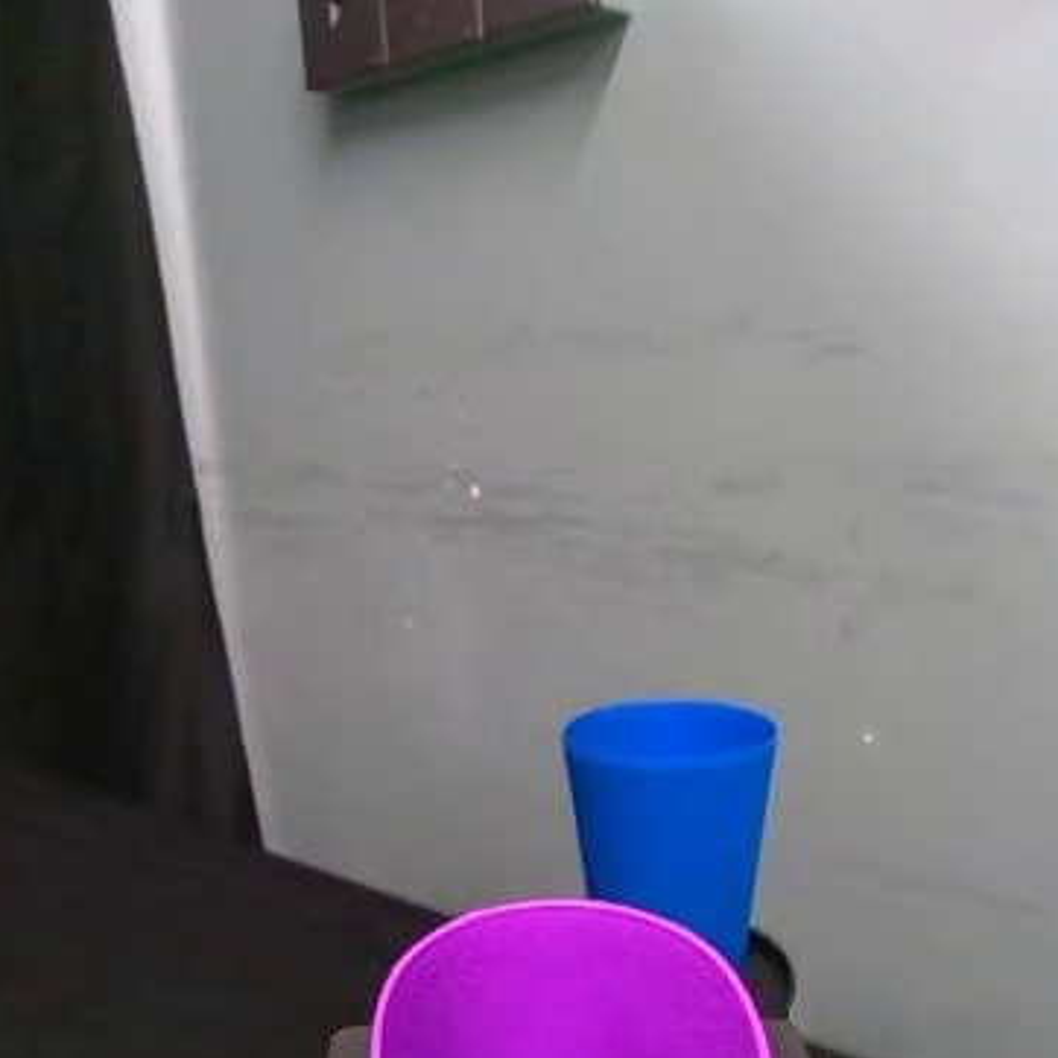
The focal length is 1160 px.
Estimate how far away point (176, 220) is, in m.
1.017
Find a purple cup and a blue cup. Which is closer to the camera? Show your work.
Purple cup: at (571, 1050), depth ~ 17.3 cm
Blue cup: at (673, 778), depth ~ 30.9 cm
Compare the depths: 17.3 < 30.9
Answer: purple cup
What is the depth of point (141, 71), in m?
0.962
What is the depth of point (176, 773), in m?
1.079
